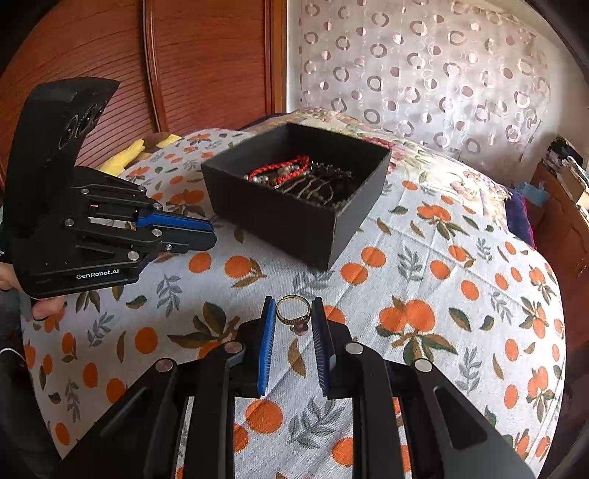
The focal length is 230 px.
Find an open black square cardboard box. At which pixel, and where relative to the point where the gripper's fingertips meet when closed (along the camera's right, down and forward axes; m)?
[280,217], offset (-0.010, -0.057, 0.024)

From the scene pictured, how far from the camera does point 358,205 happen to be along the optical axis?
6.12 inches

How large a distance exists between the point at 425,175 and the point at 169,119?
1.112 meters

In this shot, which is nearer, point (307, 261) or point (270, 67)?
point (307, 261)

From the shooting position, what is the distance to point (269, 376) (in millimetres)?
118

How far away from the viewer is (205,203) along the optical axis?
0.746 feet

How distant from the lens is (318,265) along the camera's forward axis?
0.163m

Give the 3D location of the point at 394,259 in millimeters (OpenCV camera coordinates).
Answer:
(84, 9, 174)

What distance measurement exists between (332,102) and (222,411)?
230.6 centimetres

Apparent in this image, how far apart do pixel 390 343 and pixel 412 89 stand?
2034 mm

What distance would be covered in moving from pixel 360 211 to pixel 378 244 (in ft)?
0.119

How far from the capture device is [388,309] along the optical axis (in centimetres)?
14.5

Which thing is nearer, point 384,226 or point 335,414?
point 335,414

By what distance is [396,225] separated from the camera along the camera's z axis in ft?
0.661

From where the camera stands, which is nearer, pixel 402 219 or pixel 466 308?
pixel 466 308

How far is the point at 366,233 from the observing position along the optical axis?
0.195 metres

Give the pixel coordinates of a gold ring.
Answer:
(293, 313)

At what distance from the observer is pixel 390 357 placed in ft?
0.400

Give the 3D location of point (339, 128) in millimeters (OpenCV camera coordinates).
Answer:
(255, -665, 1112)
